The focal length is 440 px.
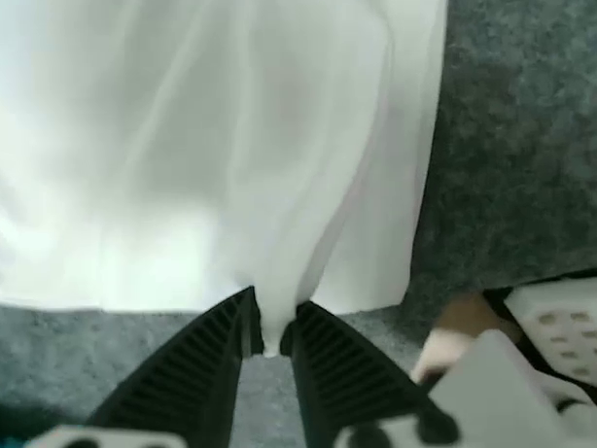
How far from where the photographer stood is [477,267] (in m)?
0.16

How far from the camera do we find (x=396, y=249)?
0.535ft

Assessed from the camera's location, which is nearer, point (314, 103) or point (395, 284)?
point (314, 103)

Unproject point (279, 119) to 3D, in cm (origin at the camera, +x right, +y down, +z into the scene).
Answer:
(-0.6, -3.6, 14.8)

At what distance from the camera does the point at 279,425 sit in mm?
194

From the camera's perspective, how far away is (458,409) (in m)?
0.14

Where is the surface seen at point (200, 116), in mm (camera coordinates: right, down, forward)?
(-33, -37, 149)

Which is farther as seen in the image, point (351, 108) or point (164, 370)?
point (351, 108)

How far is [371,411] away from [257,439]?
5.04 inches

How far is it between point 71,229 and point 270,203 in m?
0.07

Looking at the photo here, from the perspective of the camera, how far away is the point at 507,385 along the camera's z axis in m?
0.13

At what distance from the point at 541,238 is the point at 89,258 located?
0.17 metres

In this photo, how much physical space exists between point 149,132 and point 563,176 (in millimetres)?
142

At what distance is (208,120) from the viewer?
0.15 m

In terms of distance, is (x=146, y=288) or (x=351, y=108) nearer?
(x=351, y=108)

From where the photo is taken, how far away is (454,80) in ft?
0.46

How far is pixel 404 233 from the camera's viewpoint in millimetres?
161
